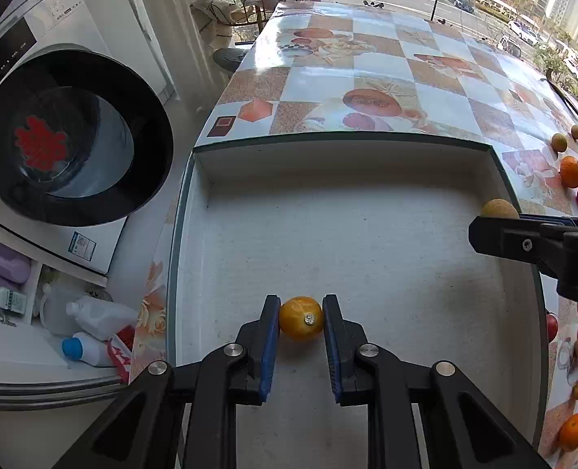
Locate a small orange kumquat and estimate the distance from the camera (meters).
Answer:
(301, 318), 0.107 meters

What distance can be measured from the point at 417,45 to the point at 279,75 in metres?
0.215

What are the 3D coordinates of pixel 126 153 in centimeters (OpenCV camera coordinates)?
(-35.8, -17.7, 44.4)

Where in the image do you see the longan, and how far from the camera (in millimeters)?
(499,208), 98 millimeters

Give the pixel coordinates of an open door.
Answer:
(72, 139)

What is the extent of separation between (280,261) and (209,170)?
76 millimetres

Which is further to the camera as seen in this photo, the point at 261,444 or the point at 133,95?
the point at 133,95

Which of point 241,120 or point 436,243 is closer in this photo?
point 436,243

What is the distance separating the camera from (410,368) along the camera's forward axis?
0.069m

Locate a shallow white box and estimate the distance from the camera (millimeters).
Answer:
(340, 220), 150 millimeters

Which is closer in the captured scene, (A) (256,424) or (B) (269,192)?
(A) (256,424)

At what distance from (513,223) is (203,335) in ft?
0.556

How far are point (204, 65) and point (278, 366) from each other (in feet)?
3.380

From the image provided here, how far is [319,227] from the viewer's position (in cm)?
14.9

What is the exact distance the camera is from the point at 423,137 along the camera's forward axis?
0.445 ft

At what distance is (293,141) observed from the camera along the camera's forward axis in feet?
0.467

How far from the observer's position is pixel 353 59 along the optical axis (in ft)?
0.737

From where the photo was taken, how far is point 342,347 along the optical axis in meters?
0.080

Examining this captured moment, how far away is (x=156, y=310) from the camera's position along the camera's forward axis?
0.143m

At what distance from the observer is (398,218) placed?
0.484ft

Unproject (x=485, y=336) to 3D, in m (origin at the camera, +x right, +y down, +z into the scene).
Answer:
(0.123, 0.065, 0.113)
